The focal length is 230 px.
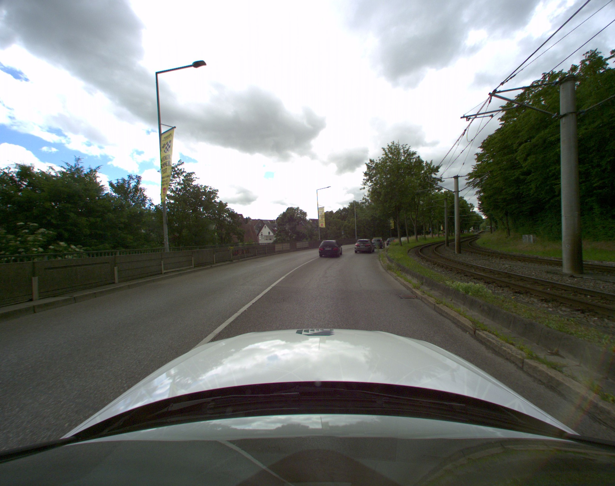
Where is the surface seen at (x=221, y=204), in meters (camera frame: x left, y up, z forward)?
(9.46, 3.81, 23.99)

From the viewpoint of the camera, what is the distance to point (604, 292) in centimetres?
580

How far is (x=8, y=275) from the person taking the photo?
495 cm

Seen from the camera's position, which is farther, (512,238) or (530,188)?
(512,238)

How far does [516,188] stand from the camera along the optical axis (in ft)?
74.4

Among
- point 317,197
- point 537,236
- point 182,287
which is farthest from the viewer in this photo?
point 317,197

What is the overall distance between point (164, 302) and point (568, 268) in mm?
12636

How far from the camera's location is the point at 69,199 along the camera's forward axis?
40.0 ft

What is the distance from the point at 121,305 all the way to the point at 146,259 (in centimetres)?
376

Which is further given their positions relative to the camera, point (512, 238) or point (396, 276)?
point (512, 238)

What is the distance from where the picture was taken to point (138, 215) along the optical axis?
49.5ft

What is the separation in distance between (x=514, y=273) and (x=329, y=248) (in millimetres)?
12258

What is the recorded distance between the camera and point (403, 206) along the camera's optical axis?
3645cm

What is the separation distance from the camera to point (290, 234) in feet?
175

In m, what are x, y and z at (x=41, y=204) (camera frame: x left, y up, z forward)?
(12.97, 1.74, 11.05)

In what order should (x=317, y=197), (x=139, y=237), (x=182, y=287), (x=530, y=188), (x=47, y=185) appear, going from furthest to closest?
(x=317, y=197), (x=530, y=188), (x=139, y=237), (x=47, y=185), (x=182, y=287)

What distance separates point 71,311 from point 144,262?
12.3 feet

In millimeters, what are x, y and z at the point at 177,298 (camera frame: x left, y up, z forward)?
(3651, -1537, 6274)

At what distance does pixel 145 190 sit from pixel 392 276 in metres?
22.1

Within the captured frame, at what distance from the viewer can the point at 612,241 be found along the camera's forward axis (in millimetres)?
16054

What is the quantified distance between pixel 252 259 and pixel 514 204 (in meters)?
31.1

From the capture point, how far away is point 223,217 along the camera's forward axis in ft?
88.8

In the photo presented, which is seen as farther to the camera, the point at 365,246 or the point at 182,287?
the point at 365,246
